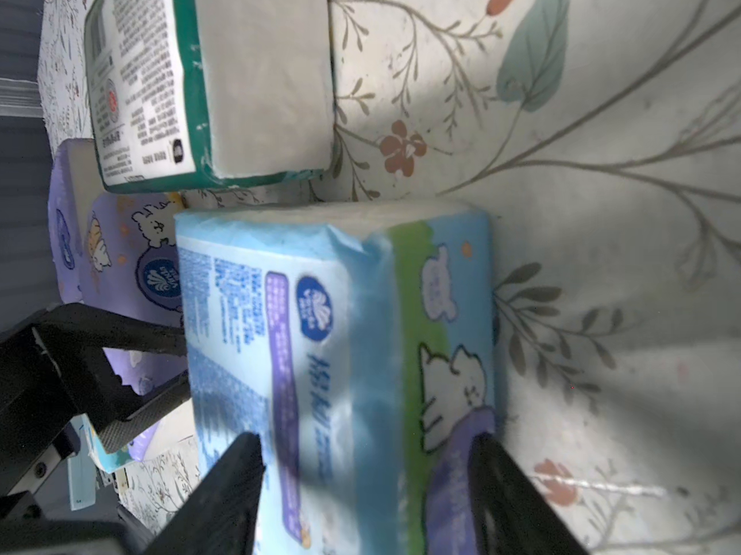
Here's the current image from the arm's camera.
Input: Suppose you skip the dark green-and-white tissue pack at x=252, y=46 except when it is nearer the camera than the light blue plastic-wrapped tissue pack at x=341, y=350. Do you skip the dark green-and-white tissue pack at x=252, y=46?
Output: Yes
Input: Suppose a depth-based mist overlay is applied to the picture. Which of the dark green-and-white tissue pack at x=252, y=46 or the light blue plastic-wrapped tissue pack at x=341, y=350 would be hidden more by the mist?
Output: The dark green-and-white tissue pack
